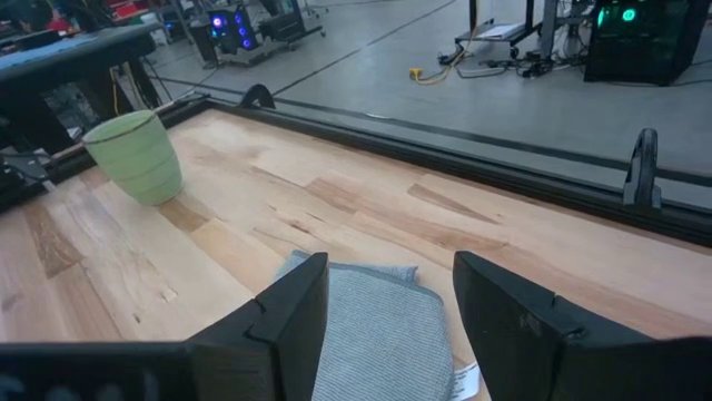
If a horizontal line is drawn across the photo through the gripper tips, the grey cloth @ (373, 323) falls below it.
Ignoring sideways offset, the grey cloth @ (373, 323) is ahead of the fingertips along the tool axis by 4.3 in.
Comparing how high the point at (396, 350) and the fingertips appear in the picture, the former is lower.
